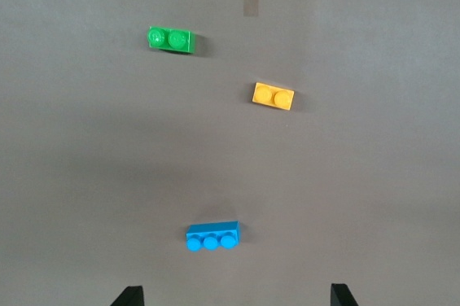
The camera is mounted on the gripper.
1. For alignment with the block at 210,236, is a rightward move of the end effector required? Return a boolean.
False
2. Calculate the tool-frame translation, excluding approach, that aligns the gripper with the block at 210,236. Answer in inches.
3.1 in left; 3.7 in down.
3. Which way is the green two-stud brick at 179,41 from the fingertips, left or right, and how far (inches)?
4.3 in left.
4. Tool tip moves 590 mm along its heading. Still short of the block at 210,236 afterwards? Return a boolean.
False
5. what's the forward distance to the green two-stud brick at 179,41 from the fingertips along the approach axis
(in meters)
0.328 m.
